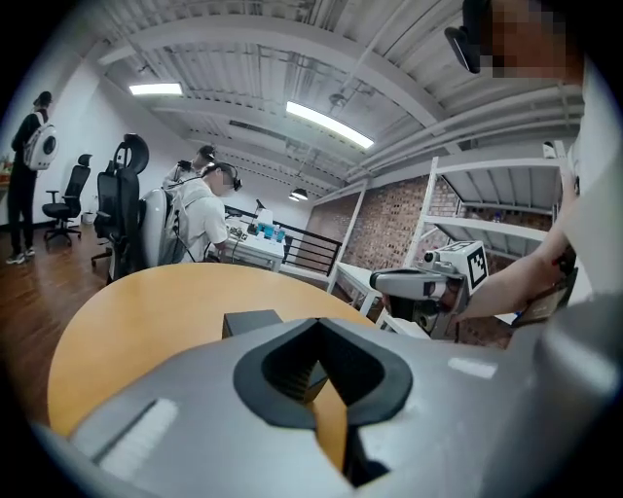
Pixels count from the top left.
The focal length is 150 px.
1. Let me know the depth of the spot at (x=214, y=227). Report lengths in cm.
83.1
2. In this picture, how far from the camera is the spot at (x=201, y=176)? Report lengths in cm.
84.8
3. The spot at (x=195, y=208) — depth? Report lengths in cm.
73.2
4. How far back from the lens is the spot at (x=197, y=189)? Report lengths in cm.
74.2
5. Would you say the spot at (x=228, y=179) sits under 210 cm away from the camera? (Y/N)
Y.
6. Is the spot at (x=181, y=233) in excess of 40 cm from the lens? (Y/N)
Y.
